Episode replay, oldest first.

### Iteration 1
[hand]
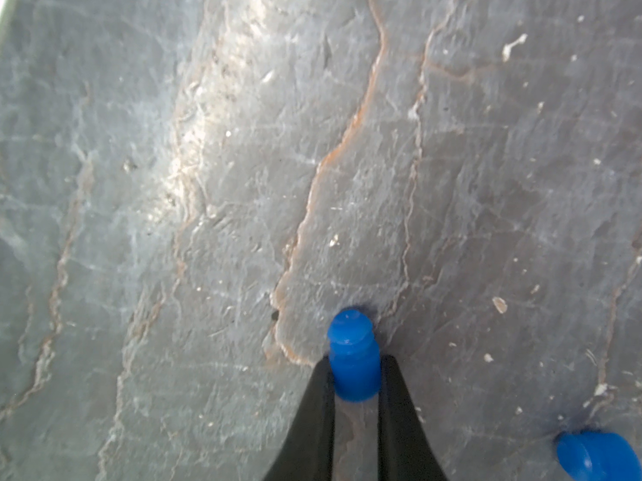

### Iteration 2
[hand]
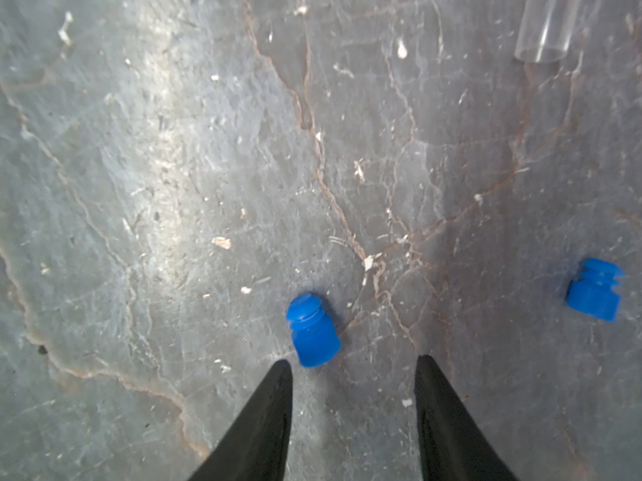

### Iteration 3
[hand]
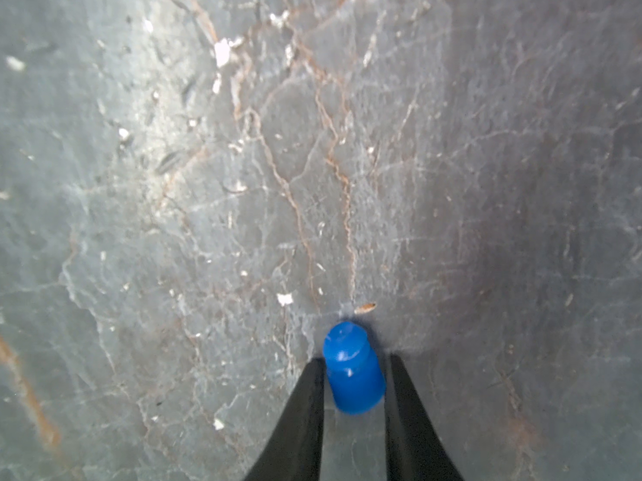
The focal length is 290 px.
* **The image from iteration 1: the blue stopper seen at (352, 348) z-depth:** 0.08 meters
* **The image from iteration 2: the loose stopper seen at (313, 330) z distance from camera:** 0.11 meters
